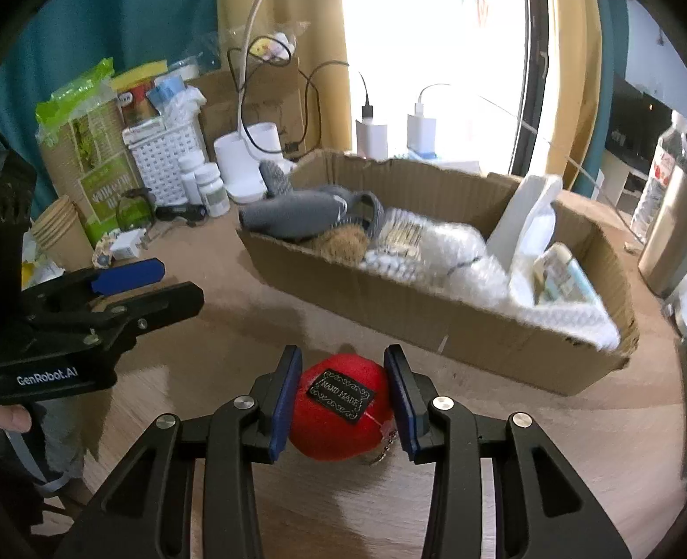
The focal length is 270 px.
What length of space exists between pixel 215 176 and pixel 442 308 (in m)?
0.274

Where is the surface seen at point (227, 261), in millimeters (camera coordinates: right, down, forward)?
(-111, -17, 243)

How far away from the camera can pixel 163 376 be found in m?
0.161

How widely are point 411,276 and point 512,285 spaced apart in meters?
0.065

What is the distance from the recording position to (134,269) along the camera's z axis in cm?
15.4

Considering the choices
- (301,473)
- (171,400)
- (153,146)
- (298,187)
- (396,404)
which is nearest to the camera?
(396,404)

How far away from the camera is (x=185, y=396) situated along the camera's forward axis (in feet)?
0.499

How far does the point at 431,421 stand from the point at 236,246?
0.794 ft

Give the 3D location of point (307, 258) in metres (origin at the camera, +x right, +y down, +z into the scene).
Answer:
(-0.020, -0.011, 0.145)

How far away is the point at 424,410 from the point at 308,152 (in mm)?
400

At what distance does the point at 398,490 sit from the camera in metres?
0.110

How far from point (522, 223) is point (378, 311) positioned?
0.395 ft

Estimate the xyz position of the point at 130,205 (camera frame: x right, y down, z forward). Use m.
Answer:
(-0.296, -0.103, 0.280)

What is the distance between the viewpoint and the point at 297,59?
0.272m

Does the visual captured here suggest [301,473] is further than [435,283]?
No

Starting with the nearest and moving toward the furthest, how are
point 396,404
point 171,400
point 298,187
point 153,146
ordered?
point 396,404 < point 171,400 < point 298,187 < point 153,146

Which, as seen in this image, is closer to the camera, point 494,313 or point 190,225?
point 494,313

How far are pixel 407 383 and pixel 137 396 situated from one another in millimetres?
198

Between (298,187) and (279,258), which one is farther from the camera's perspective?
(298,187)

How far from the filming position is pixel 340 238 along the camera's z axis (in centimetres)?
17.0

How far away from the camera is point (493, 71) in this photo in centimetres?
76.1

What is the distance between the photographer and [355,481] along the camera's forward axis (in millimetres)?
116

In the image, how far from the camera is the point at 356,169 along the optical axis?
0.756 feet
